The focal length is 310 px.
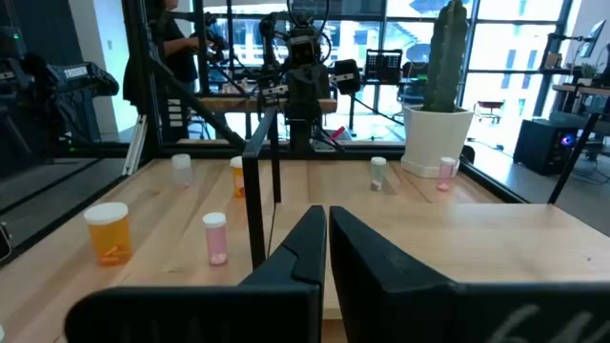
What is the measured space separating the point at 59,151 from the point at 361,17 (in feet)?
11.41

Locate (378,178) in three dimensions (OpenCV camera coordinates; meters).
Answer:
(0.148, 0.012, 0.611)

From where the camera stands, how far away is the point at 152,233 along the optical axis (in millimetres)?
436

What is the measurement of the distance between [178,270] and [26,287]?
15.5 cm

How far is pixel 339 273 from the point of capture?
0.09m

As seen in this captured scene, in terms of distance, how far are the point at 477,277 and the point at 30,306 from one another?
0.44 m

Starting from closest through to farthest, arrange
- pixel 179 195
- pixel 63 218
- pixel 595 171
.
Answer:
pixel 63 218 → pixel 179 195 → pixel 595 171

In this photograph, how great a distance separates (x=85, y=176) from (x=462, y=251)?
30.95 inches

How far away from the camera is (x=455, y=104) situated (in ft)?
2.09

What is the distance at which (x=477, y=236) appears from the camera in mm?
359

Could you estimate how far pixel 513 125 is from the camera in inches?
145.37

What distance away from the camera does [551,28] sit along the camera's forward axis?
3.52m

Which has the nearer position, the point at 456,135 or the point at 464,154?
the point at 456,135

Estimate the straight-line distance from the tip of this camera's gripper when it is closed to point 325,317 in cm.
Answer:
19.3

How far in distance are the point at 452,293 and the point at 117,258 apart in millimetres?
422

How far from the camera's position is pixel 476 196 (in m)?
0.57

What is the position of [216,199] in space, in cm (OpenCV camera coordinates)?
(-15.1, 4.7, 54.2)

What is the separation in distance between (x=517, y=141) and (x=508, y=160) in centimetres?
23.2

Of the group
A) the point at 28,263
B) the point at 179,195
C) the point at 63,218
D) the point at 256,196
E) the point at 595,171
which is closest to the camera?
the point at 256,196

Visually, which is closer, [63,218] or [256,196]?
[256,196]

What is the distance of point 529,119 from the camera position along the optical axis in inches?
125.47

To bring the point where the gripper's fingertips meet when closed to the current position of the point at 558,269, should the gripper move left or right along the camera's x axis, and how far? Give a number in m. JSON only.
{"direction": "right", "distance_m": 0.241}

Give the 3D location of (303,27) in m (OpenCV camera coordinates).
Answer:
(0.000, -0.286, 0.609)

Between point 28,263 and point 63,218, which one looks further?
point 63,218

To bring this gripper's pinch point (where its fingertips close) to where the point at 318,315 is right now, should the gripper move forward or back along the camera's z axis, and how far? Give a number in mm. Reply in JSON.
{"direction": "back", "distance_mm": 71}

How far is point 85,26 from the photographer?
305.7 cm

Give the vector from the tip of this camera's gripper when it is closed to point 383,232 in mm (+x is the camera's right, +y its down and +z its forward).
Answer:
(83, 52, 256)
